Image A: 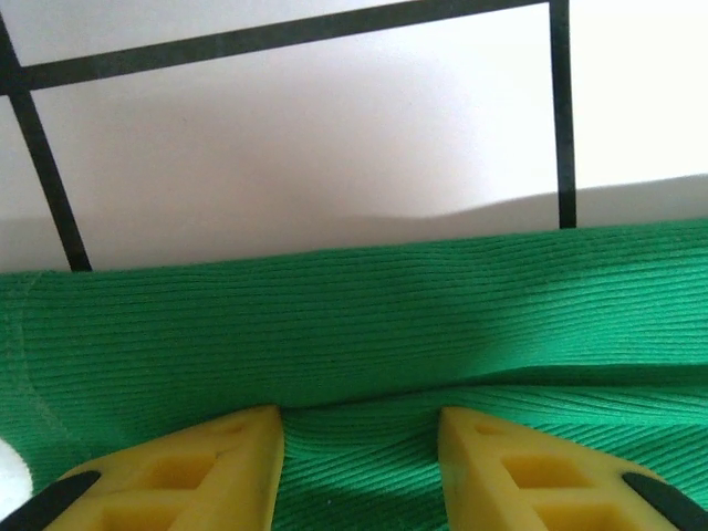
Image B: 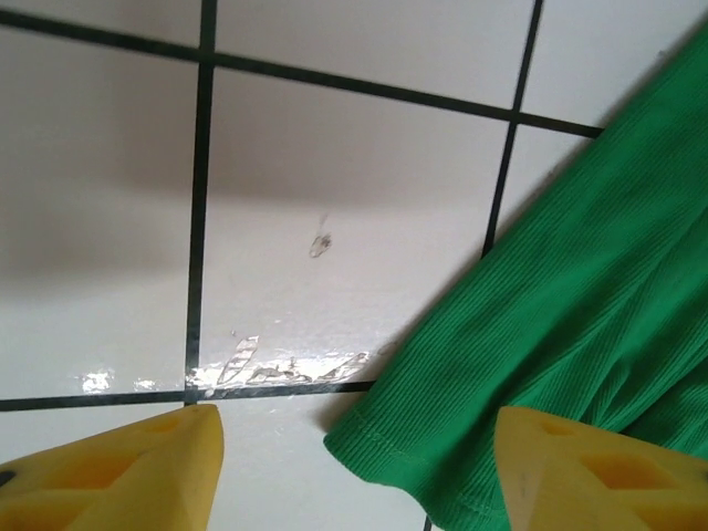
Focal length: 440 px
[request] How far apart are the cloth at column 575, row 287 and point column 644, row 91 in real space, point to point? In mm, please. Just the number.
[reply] 77
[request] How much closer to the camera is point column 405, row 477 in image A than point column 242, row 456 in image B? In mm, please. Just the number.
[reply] 55
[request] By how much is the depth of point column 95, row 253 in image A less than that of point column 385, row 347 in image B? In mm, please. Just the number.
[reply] 72
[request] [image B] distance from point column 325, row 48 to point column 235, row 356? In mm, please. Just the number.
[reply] 97
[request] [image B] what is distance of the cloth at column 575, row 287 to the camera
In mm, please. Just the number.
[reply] 170
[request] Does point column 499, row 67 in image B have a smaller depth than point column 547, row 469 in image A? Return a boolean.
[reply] False
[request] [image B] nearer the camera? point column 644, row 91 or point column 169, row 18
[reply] point column 169, row 18
